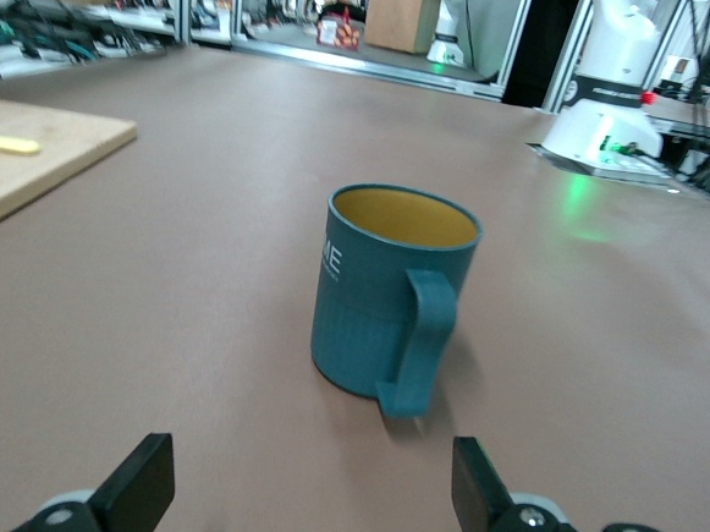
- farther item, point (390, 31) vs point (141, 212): point (390, 31)
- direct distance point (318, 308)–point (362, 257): 54 mm
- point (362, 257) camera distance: 220 mm
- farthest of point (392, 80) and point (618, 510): point (392, 80)
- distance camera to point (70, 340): 253 mm
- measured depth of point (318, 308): 261 mm
